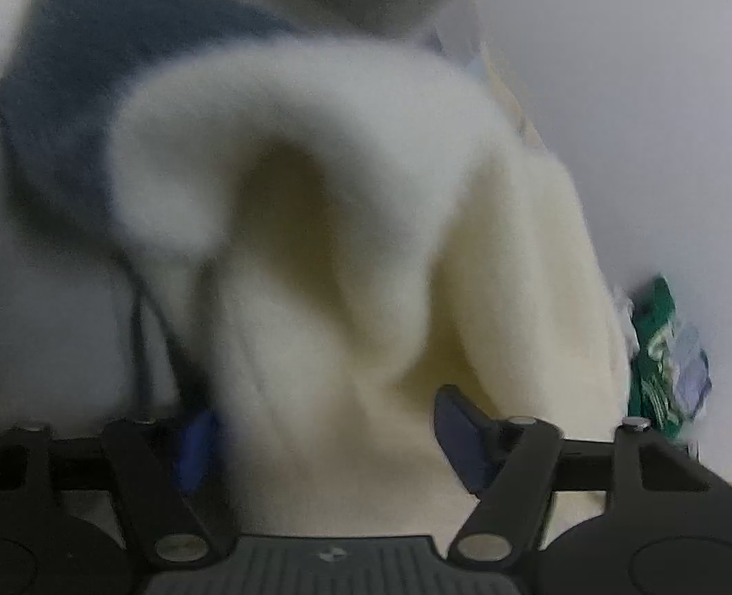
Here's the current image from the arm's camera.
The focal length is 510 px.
Which is nearer to us in this shot, the spot at pixel (511, 65) or the spot at pixel (693, 370)?

spot at pixel (511, 65)

Which is nearer to us in this shot, the spot at pixel (634, 225) or the spot at pixel (622, 108)?

spot at pixel (622, 108)

What's the camera's distance to the spot at pixel (721, 245)? [inches] Just the number.

44.1

how far between the spot at pixel (511, 65) and the spot at pixel (634, 225)
[inches] Just the number.

20.5

